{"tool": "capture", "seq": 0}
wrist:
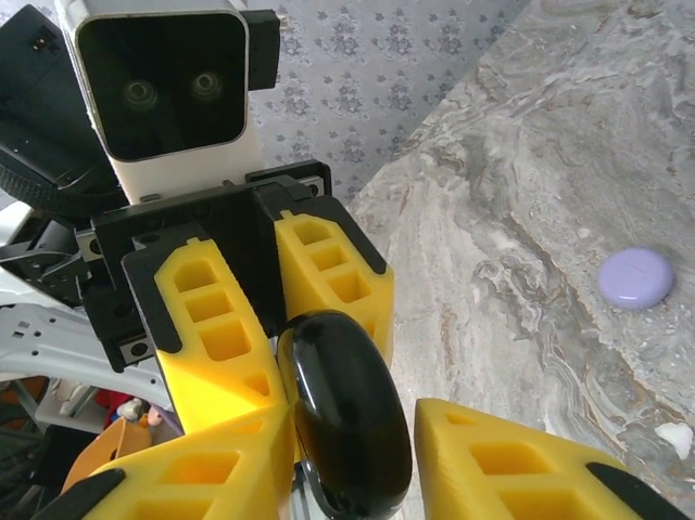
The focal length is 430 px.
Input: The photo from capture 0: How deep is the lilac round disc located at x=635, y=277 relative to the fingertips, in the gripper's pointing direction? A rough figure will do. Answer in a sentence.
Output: Along where the gripper points, the separation between its tips and the lilac round disc located at x=635, y=277 is 211 millimetres.
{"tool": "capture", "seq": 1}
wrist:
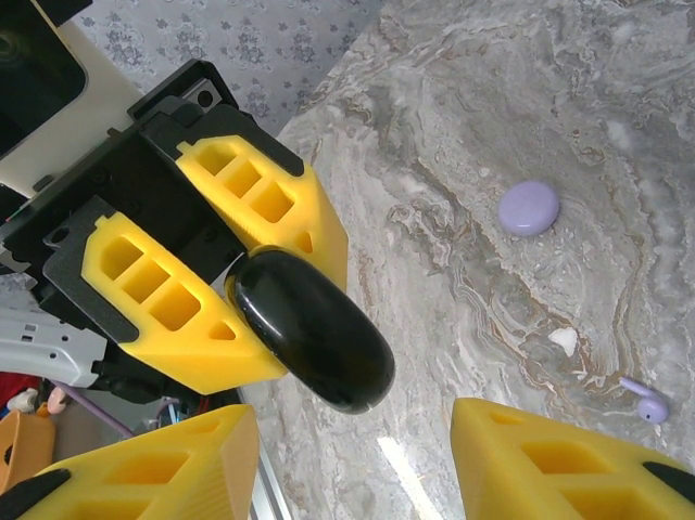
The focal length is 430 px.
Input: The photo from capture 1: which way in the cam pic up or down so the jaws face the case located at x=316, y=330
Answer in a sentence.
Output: To face the case located at x=316, y=330 head-on, the arm should shift in its camera frame up.
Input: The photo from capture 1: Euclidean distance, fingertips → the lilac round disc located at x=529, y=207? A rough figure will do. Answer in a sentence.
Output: Distance from the claw tips to the lilac round disc located at x=529, y=207 is estimated at 312 millimetres.
